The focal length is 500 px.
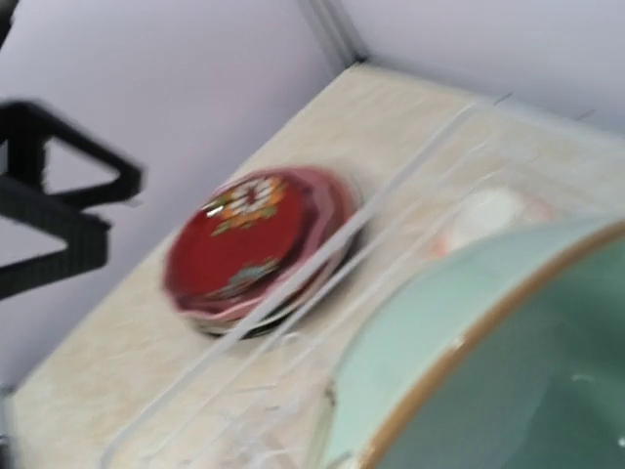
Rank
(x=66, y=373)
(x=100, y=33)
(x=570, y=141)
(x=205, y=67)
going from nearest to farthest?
(x=570, y=141) < (x=100, y=33) < (x=66, y=373) < (x=205, y=67)

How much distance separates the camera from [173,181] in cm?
70.6

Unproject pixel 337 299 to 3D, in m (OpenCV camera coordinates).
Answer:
(0.028, 0.061, 0.470)

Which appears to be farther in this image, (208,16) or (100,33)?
(208,16)

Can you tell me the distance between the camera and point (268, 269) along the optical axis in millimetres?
453

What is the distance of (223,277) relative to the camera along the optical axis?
479mm

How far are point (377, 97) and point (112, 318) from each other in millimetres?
458

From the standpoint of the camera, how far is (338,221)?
46.6 cm

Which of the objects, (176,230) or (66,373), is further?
(176,230)

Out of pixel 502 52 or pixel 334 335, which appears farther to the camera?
pixel 502 52

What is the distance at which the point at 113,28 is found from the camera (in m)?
0.57

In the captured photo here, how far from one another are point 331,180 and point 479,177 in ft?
0.49

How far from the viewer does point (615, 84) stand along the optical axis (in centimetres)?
42.4

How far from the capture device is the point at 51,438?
1.792 feet

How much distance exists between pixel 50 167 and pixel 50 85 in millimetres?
105

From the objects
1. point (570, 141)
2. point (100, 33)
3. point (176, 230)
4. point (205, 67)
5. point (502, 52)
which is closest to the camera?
point (570, 141)

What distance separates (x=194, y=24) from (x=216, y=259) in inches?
13.29

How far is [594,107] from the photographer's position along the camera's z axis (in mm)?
468

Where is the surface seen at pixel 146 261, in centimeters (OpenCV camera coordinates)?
(-22.4, 3.7, 67.4)

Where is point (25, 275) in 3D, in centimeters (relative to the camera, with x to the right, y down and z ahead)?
(-10.0, 1.4, 16.2)

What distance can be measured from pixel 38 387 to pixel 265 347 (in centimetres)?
37.9

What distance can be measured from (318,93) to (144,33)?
29.4 cm

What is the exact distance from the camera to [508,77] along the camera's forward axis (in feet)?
1.78
